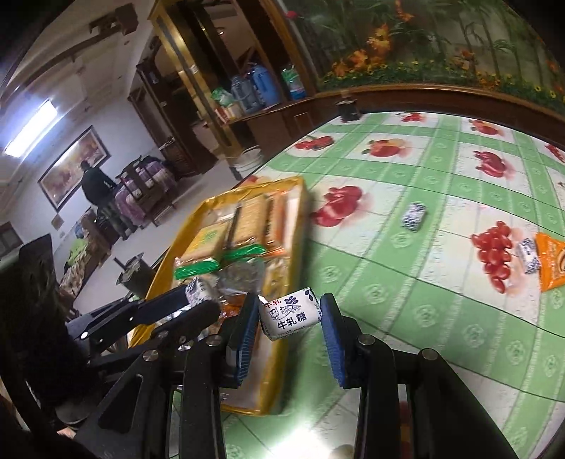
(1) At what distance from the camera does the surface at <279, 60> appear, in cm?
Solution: 116.8 cm
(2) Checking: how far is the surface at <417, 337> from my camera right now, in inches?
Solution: 5.4 in
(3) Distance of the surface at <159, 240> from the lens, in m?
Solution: 2.346 m
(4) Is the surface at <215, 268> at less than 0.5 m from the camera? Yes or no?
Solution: yes
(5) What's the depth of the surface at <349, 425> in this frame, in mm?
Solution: 111 mm
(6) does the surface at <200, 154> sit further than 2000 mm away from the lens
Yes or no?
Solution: yes
